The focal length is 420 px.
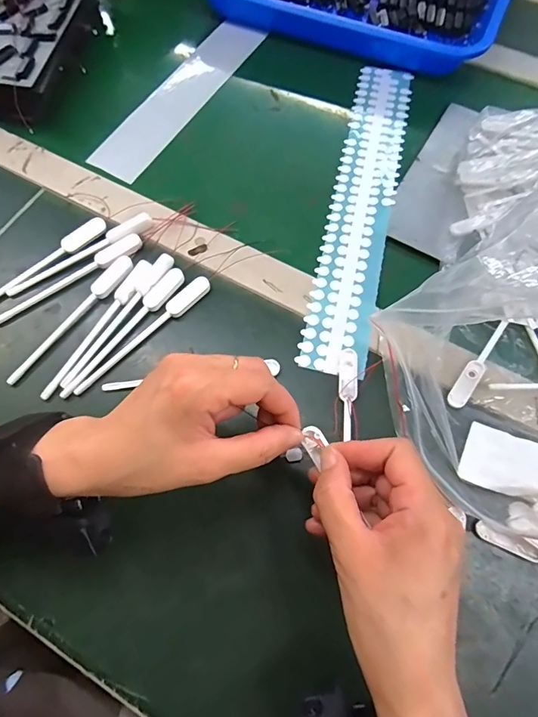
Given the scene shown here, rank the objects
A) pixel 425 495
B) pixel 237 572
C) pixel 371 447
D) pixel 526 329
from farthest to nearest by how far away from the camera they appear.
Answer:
pixel 526 329, pixel 237 572, pixel 371 447, pixel 425 495

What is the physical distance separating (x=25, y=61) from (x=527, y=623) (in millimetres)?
648

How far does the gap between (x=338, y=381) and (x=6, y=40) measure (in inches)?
19.07

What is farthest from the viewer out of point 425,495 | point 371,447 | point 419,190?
point 419,190

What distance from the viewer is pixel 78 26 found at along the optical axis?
443 mm

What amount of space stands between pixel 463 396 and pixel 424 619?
0.189 metres

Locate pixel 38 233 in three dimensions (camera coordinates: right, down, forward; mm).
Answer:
(-223, -122, 406)

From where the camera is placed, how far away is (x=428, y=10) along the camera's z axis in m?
0.498

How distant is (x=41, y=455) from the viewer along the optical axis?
0.242m

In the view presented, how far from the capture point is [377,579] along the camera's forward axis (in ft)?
0.685

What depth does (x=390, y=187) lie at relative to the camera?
0.425 m

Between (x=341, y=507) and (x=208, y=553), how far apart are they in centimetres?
12.7

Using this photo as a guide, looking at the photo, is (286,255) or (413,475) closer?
(413,475)

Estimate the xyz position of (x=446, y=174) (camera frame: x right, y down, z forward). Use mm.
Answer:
(178, -185, 421)

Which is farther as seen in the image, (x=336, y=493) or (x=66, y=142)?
(x=66, y=142)

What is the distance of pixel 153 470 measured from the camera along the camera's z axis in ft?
0.762

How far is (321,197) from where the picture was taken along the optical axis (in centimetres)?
42.6

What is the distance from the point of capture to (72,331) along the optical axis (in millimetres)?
370

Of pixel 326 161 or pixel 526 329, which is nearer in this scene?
pixel 526 329

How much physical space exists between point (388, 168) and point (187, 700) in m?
0.479

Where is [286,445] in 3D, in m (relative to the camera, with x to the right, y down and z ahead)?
(0.010, 0.052, 0.254)

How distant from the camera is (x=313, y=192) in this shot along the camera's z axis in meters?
0.429

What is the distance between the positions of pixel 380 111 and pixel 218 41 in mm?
223
